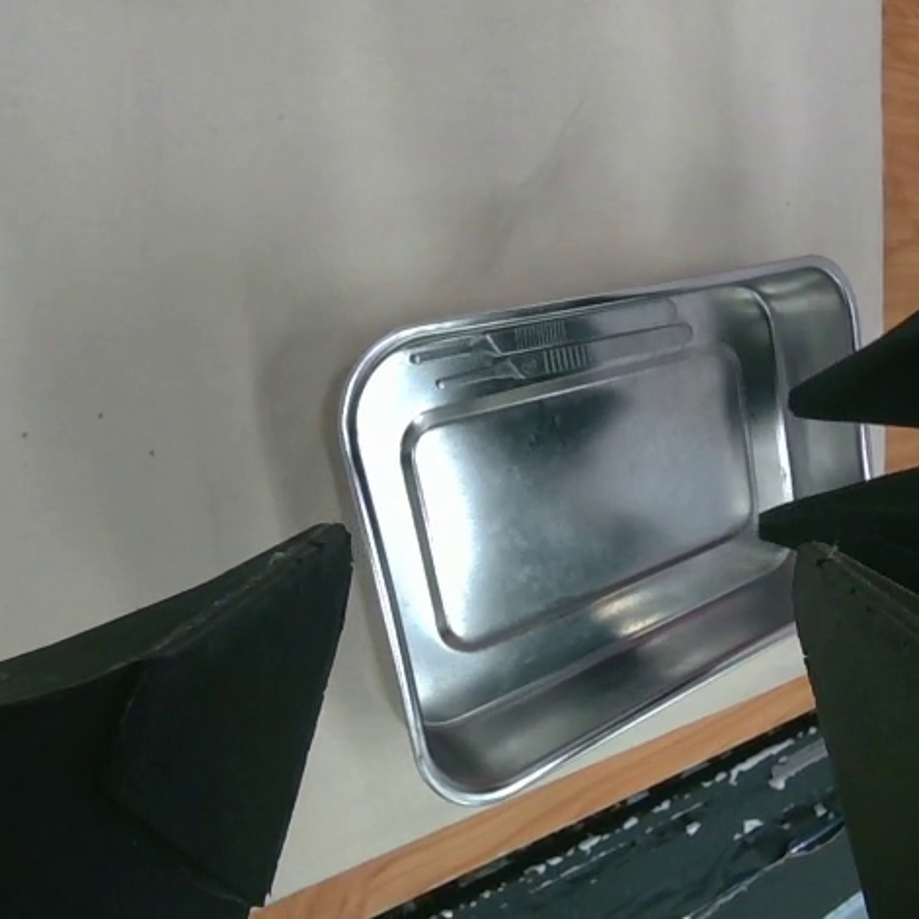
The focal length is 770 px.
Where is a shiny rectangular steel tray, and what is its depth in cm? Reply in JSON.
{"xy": [566, 465], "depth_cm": 31.1}
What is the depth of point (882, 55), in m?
0.409
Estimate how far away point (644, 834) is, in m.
0.356
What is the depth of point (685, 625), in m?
0.349
